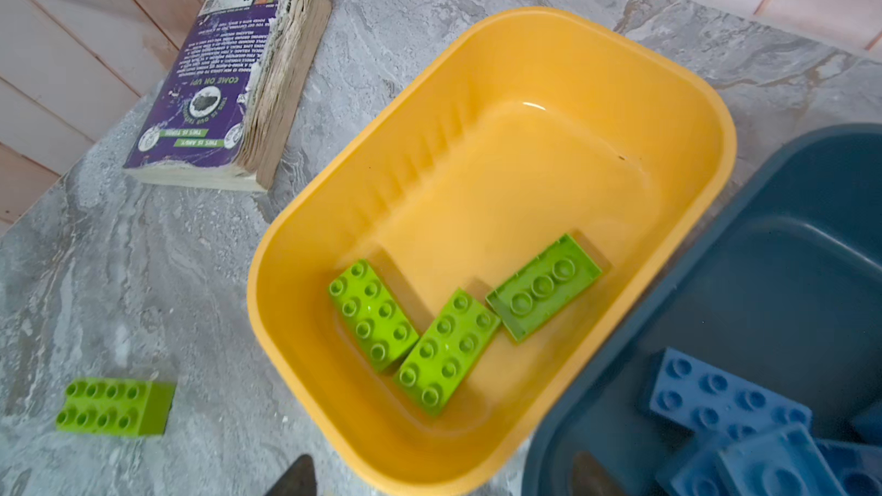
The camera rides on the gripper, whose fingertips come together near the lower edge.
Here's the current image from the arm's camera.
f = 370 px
[INFO] Up/down (gripper camera) from the tool axis to the yellow tub at x=552, y=131: up
[INFO] sideways offset of the green lego at x=458, y=336 from fingertips (cm; positive means right): 1.1
[INFO] depth reading for the green lego at x=458, y=336 (cm): 20.8
[INFO] fingers to the yellow tub at x=552, y=131 forward along the tool axis (cm): 21.1
